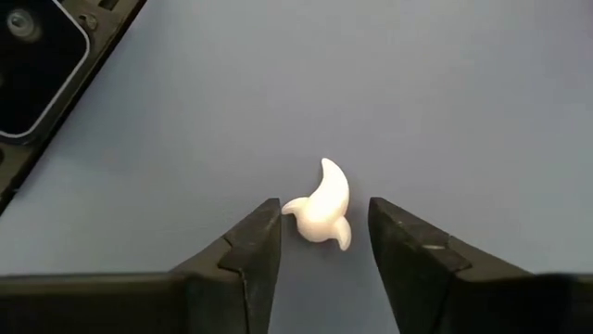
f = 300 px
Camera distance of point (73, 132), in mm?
About 110 millimeters.

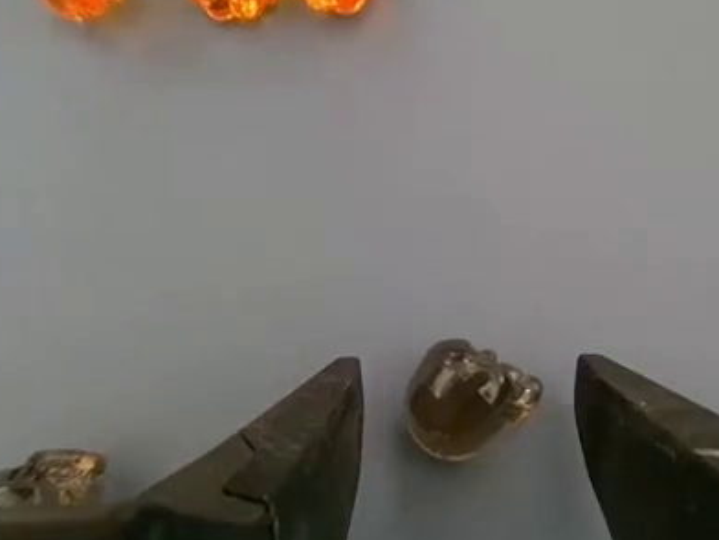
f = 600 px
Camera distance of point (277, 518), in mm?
About 62 millimeters.

